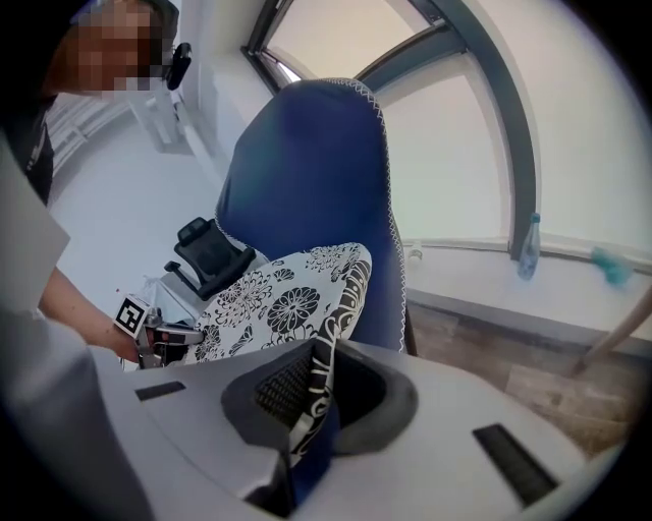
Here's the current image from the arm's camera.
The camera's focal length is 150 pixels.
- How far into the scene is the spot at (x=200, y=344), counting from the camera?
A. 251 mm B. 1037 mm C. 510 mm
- A.
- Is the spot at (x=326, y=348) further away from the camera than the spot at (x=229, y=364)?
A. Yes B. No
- A.
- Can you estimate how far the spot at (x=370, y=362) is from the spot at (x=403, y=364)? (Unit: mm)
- 18 mm
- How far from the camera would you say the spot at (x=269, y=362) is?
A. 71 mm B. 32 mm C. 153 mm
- A.
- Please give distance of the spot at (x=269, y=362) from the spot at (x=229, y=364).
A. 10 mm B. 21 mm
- B.
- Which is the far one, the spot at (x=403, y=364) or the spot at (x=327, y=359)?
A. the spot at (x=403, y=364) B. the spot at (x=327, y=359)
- B.
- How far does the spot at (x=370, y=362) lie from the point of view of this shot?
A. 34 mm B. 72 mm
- B.
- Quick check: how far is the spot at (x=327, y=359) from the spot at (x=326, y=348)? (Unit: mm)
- 7 mm
